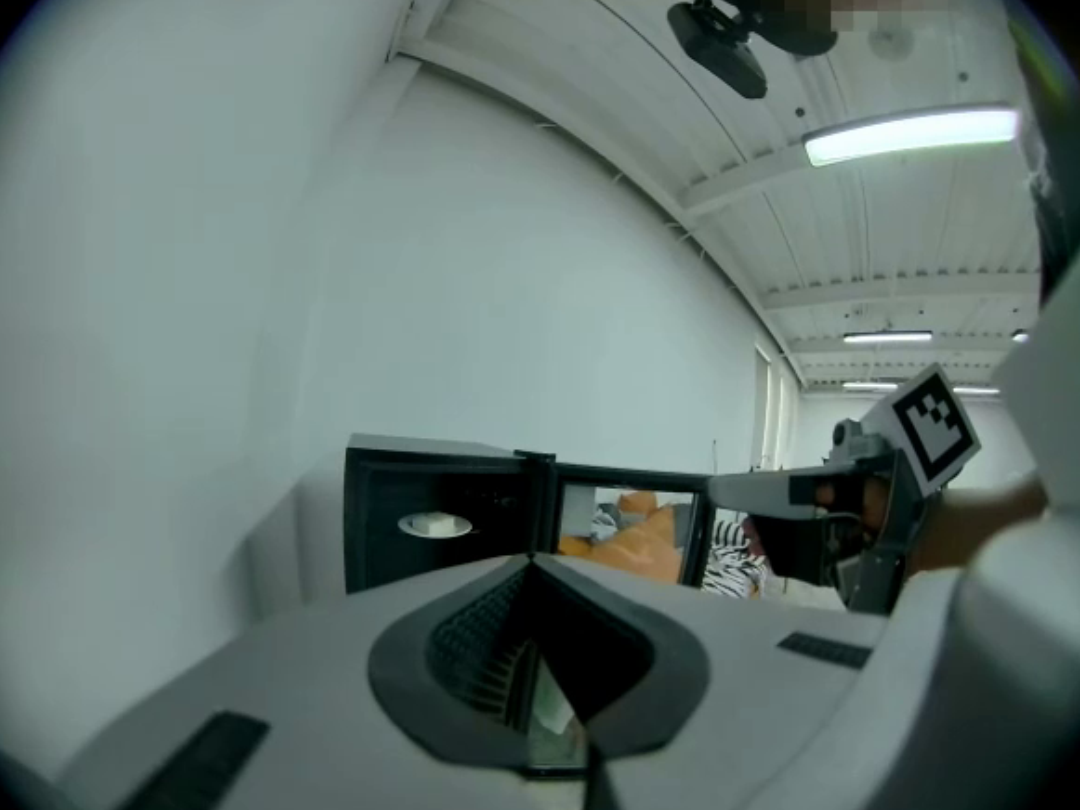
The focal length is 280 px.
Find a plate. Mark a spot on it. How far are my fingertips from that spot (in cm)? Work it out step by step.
Where the fingertips would meet: pixel (550, 549), depth ≈ 11.0 cm
Plate: pixel (434, 530), depth ≈ 51.5 cm
Forward = object depth − fingertip depth = 51.5 − 11.0 = 40.5 cm
Right of the fingertips ≈ -20.0 cm
Down from the fingertips ≈ 16.4 cm
Distance = √(forward² + right² + down²) = √(40.5² + (-20.0)² + 16.4²) = 48.1 cm
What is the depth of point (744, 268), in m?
2.222
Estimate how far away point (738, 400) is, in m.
2.400
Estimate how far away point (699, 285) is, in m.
1.979
